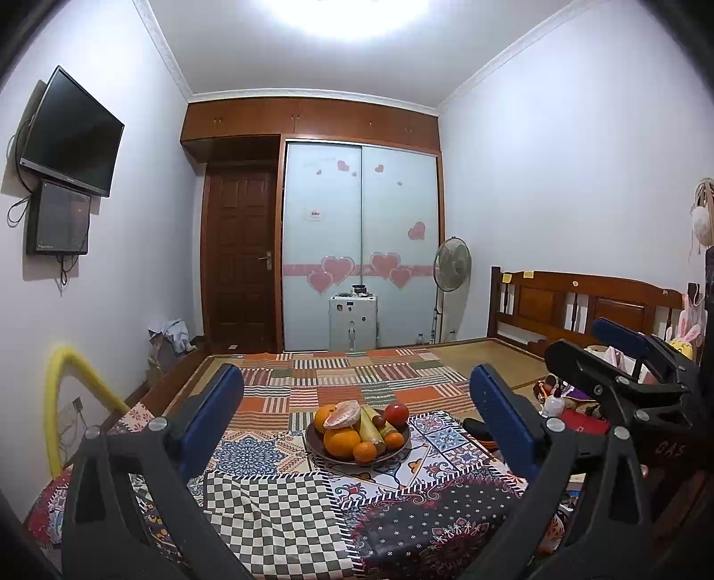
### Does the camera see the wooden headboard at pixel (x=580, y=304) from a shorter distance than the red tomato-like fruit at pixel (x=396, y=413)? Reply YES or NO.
NO

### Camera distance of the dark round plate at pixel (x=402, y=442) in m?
0.41 meters

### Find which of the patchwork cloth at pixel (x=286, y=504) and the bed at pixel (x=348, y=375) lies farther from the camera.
the bed

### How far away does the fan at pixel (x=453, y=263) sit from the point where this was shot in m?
2.02 meters

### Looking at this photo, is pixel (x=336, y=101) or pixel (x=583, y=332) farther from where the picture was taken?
pixel (x=336, y=101)

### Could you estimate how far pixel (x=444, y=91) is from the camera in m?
2.03 meters

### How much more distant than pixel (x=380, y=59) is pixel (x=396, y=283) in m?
0.84 meters

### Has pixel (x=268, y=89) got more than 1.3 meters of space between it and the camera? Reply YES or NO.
YES

